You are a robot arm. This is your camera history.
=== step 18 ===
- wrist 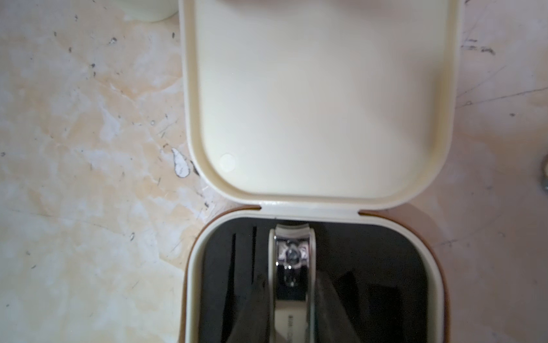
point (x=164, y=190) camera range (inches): 5
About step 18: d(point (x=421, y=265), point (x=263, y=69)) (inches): 4
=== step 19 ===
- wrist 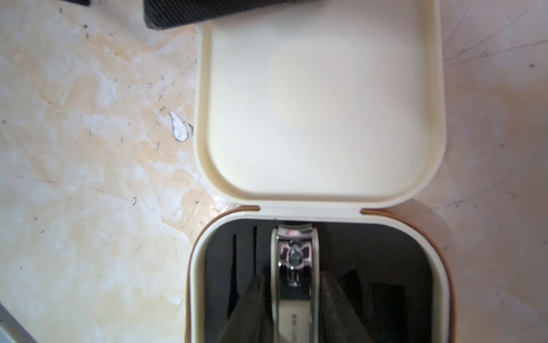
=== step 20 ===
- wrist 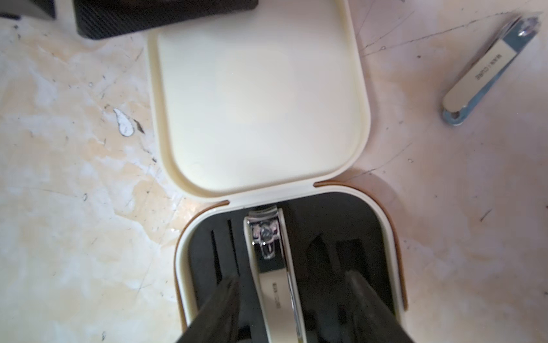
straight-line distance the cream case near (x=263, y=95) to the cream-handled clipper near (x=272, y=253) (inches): 3
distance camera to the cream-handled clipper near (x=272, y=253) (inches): 4
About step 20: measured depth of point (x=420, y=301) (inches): 5
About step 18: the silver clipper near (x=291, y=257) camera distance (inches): 4
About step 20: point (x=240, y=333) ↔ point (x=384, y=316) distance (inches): 3
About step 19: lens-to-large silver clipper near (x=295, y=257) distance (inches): 4
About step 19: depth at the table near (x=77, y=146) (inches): 6
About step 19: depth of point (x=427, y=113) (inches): 4
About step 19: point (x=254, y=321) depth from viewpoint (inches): 3
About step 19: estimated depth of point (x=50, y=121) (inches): 6
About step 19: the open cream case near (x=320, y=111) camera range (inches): 4
